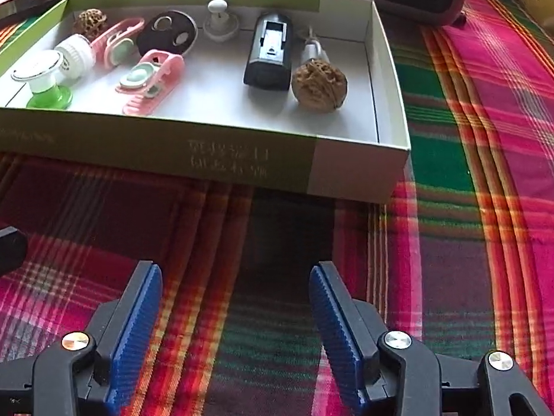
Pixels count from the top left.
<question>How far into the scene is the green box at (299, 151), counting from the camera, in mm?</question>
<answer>138 millimeters</answer>
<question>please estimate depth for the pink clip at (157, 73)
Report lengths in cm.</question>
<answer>19.2 centimeters</answer>
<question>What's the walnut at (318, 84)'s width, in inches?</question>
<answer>1.2 inches</answer>
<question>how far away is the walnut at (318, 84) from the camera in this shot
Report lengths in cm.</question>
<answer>17.9 centimeters</answer>
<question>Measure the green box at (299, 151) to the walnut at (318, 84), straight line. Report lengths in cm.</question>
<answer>5.9 centimeters</answer>
